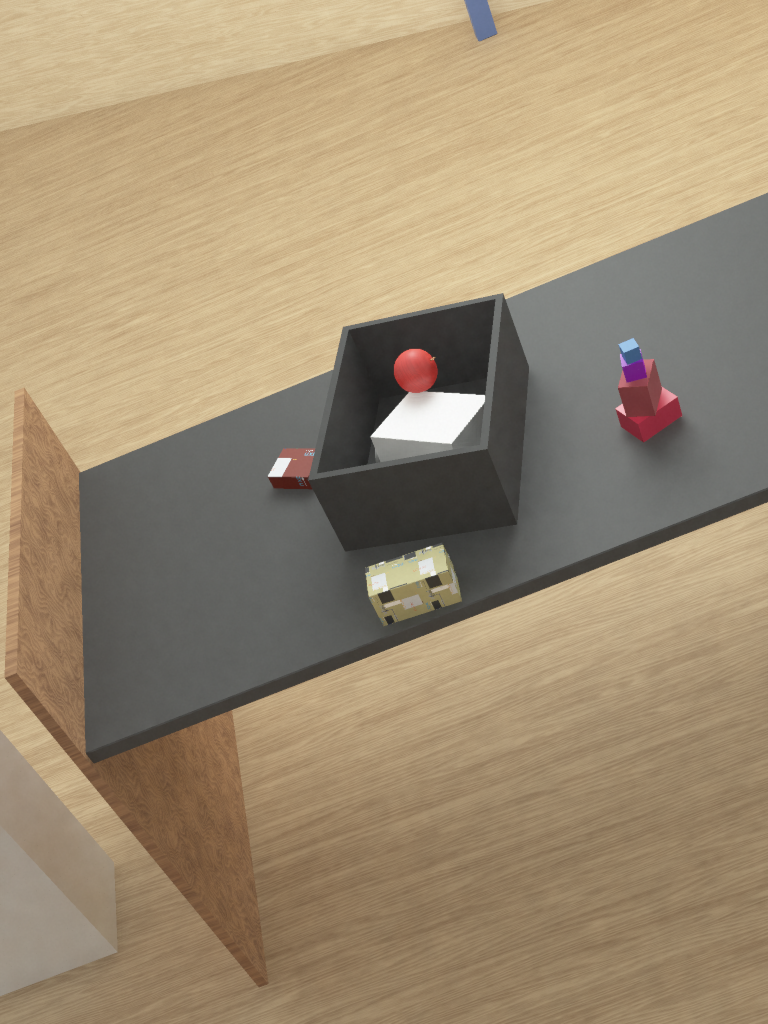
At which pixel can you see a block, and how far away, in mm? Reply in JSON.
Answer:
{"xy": [641, 392], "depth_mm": 2262}

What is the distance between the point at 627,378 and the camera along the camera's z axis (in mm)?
2264

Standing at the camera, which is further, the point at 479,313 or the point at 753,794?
the point at 753,794

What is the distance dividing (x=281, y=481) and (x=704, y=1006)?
1163mm

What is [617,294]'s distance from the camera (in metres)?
2.624

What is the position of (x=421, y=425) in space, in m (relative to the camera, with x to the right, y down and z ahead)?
(0.062, -0.144, 2.346)

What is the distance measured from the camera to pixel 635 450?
90.97 inches

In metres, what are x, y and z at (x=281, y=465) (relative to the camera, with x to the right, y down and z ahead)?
(-0.185, -0.084, 2.551)

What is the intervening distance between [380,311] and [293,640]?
213.0cm

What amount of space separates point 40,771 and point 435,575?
157.2 cm

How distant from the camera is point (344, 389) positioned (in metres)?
2.462

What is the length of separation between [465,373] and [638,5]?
3.033 meters

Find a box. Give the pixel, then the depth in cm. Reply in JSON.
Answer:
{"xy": [292, 469], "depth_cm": 253.2}

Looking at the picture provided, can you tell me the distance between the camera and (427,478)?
7.325ft

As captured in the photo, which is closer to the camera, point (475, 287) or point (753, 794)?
point (753, 794)

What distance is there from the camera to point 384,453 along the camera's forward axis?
2.380 meters

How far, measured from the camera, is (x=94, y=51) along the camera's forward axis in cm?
587.9

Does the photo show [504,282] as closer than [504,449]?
No

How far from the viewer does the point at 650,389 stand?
2.266m
